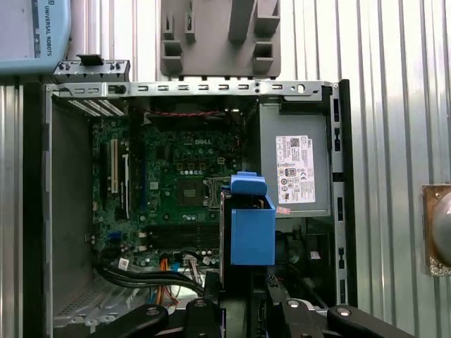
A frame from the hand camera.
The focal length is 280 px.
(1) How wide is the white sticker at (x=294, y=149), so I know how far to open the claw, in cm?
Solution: 4.1cm
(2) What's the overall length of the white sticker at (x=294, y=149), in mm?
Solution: 77mm
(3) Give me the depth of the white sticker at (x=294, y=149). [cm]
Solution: 32.1cm
